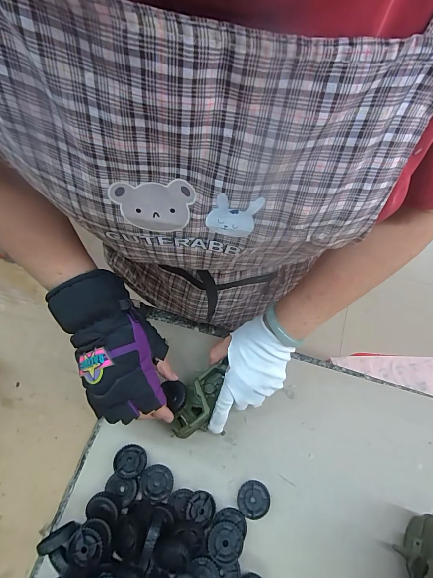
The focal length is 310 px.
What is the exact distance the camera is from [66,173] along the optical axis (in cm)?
18.7

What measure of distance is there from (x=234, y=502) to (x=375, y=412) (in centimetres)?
25.0

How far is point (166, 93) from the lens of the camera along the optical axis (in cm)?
14.4

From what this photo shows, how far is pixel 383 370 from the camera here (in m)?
0.737

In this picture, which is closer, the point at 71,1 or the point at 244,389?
the point at 71,1

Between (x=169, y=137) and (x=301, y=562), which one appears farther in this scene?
(x=301, y=562)

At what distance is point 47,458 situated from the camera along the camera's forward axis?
45.0cm

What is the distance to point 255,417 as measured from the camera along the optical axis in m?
0.472

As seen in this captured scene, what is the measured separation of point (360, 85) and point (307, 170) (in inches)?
1.81

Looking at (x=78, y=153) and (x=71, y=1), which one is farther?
(x=78, y=153)

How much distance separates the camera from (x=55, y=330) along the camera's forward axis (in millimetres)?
538

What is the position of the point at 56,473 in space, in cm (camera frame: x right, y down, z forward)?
(-22.2, 25.8, 44.2)

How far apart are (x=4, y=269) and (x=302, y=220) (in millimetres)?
592

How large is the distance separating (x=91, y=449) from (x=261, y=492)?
0.249 m

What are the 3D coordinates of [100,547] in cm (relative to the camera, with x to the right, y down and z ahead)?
(-13.9, 31.3, 38.0)

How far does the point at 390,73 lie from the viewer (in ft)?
0.463

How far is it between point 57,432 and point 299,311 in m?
0.392

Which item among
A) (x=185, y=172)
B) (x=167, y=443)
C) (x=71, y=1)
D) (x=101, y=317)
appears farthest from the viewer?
(x=167, y=443)

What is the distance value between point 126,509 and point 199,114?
18.72 inches

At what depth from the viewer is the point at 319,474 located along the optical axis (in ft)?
1.446

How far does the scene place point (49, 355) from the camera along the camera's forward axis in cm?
51.4

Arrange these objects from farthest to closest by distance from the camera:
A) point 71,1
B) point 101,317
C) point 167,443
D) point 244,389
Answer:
1. point 167,443
2. point 244,389
3. point 101,317
4. point 71,1

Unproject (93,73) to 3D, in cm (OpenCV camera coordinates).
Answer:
(-5.5, -9.7, 14.3)
